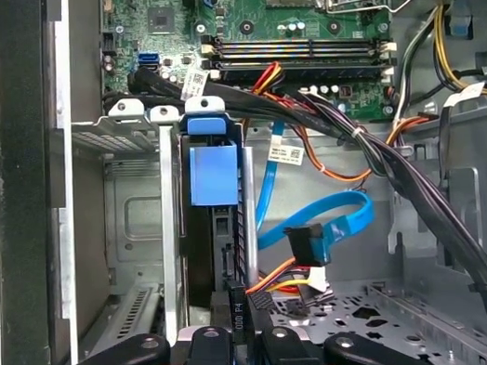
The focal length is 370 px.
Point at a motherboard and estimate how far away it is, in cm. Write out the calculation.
Pixel: (224, 7)
Edges: (102, 31), (388, 31)
Size in pixels = 388 - 102 = 286 px
Real size ≈ 24.0 cm
Distance from the camera = focal length × real size / size in pixels = 370 × 24.0 / 286 = 31.0 cm
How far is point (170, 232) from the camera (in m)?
0.163
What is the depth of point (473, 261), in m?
0.194
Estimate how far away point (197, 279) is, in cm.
16.5
